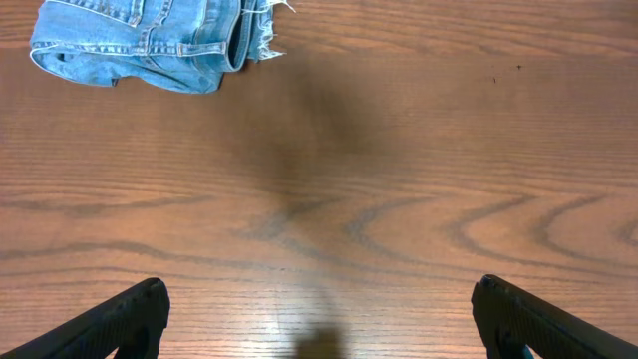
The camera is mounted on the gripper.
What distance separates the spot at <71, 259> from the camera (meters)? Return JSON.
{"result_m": 0.338}
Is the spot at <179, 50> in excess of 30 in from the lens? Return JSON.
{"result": false}
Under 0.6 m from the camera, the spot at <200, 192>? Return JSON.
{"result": true}
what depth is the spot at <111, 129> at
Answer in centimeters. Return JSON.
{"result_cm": 36.8}
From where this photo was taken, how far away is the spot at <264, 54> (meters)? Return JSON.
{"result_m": 0.385}
